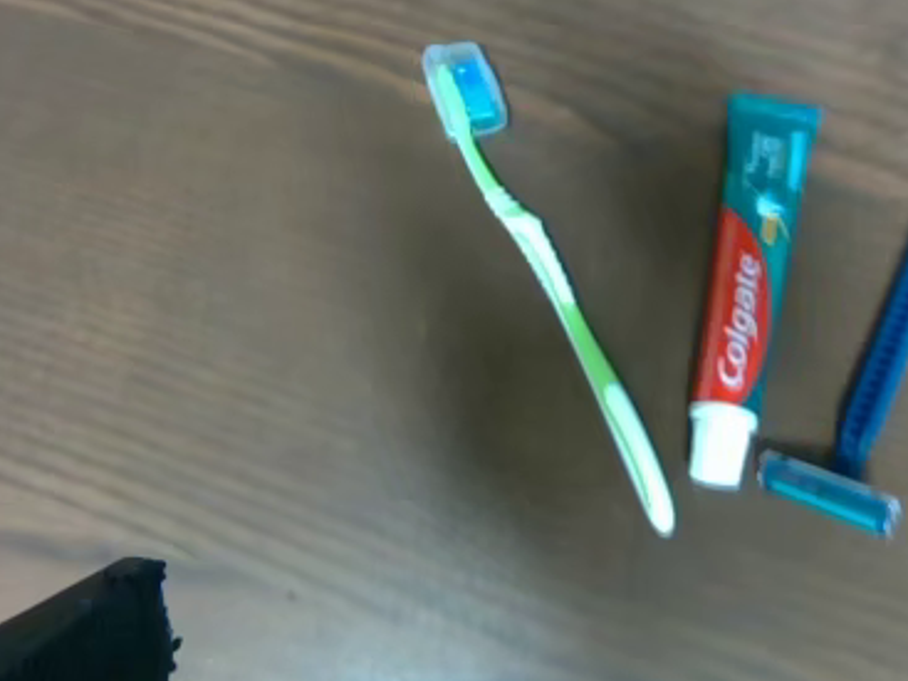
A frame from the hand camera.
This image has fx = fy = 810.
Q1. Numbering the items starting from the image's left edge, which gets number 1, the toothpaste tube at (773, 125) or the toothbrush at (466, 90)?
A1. the toothbrush

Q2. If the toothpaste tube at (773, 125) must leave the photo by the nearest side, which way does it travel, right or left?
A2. right

